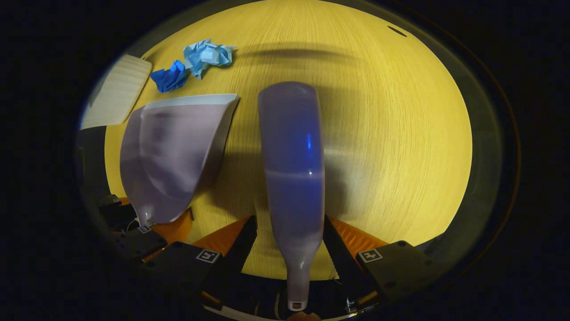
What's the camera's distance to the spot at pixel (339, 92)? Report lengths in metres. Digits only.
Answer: 0.111
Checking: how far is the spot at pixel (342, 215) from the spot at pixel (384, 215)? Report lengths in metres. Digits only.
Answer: 0.073
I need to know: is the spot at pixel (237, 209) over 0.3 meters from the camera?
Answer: No
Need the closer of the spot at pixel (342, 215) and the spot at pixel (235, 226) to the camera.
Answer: spot at pixel (235, 226)
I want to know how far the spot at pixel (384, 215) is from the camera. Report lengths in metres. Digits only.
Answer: 0.138
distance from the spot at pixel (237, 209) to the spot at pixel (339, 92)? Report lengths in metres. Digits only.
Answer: 0.201
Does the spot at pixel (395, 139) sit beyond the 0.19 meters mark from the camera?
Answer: No
